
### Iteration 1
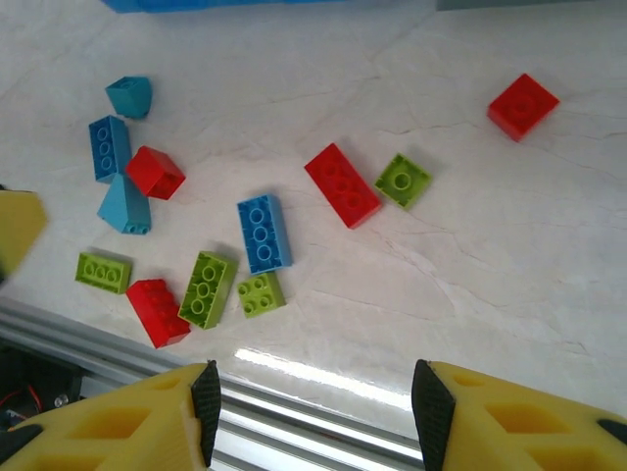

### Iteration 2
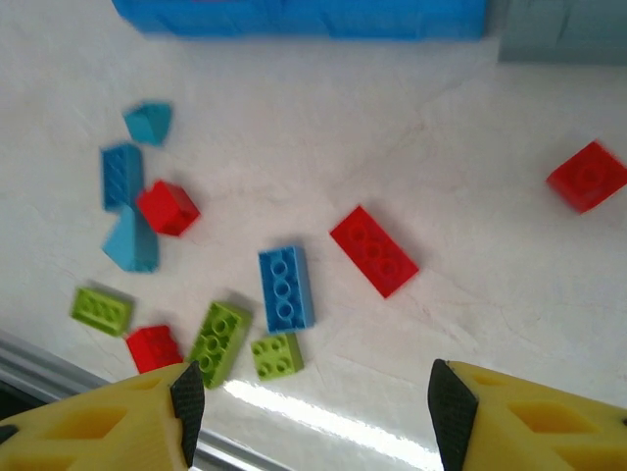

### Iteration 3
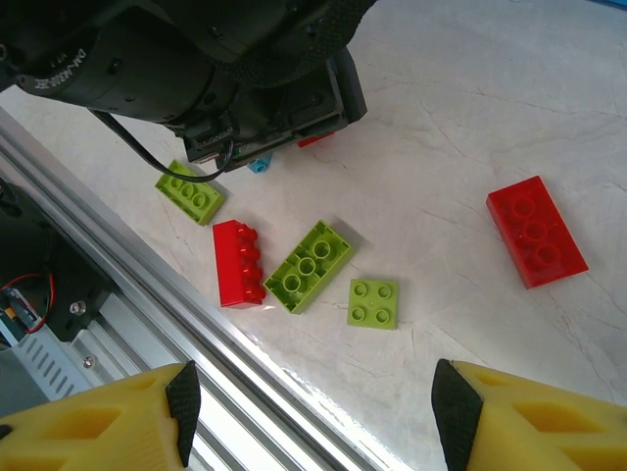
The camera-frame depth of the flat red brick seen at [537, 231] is 0.234m.
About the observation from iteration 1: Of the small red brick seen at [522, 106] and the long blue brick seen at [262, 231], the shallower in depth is the small red brick.
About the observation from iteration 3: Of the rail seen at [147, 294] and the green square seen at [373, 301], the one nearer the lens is the green square.
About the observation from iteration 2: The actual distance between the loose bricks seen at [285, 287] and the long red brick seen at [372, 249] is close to 0.074m.
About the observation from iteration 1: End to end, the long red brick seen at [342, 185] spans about 0.066m.
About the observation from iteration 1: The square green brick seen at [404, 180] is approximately 0.034m in width.
